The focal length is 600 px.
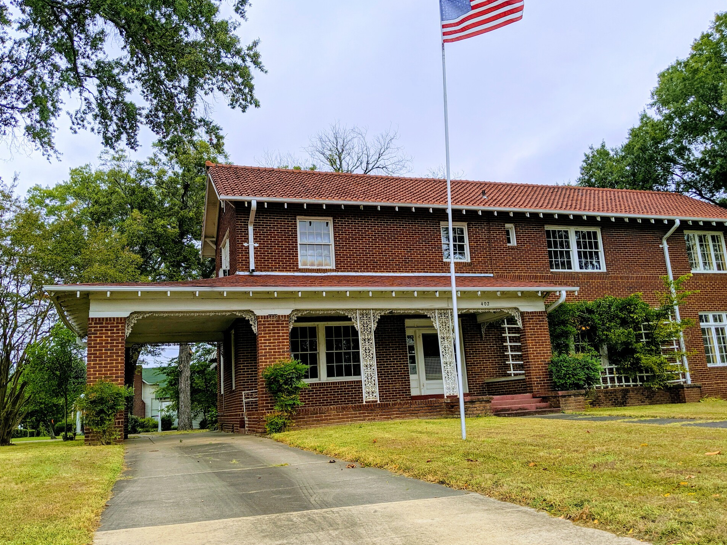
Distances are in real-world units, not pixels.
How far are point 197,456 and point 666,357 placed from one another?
15206 millimetres

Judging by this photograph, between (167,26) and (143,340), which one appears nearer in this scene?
(167,26)

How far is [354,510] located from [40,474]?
500cm

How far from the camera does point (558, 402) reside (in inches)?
626

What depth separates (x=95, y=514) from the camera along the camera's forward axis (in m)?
5.31

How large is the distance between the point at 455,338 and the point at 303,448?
3391 mm

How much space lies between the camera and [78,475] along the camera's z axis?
25.5 ft

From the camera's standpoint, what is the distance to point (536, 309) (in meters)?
17.1

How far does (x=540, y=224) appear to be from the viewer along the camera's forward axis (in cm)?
1977

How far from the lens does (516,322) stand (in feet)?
60.5

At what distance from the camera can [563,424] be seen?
36.1 feet

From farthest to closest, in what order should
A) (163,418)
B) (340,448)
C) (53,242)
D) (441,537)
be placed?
1. (163,418)
2. (53,242)
3. (340,448)
4. (441,537)

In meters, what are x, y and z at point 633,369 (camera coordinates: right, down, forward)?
(8.46, 3.04, 18.63)

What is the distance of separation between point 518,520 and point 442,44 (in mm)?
9023

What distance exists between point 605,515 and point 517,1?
10090mm

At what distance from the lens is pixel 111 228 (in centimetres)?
2851

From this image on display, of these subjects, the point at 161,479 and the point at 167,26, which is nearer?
the point at 161,479

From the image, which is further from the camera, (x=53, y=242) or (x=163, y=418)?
(x=163, y=418)

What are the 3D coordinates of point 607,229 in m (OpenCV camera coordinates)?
(8.42, -1.47, 20.51)

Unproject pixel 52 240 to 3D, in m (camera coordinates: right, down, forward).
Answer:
(-12.23, -1.25, 23.49)

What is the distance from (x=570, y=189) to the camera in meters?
22.4

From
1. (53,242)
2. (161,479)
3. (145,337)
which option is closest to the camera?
(161,479)

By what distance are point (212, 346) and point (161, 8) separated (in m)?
26.4
